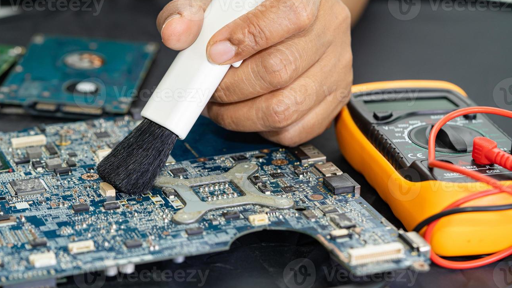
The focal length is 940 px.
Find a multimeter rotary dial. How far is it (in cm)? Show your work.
Pixel: (446, 137)
Endpoints: (409, 135), (483, 135)
Span in pixels = 483 − 409 = 74 px
True span ≈ 3.5 cm
Depth = focal length × true span ÷ span in pixels = 940 × 3.5 ÷ 74 = 44.5 cm
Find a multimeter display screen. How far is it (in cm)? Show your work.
Pixel: (410, 105)
Endpoints: (365, 105), (456, 105)
Span in pixels = 456 − 365 = 91 px
True span ≈ 4.6 cm
Depth = focal length × true span ÷ span in pixels = 940 × 4.6 ÷ 91 = 47.5 cm
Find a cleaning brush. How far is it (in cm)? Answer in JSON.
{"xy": [188, 81], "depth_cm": 42.3}
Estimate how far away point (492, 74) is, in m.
0.58
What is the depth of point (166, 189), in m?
0.42
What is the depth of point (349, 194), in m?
0.42
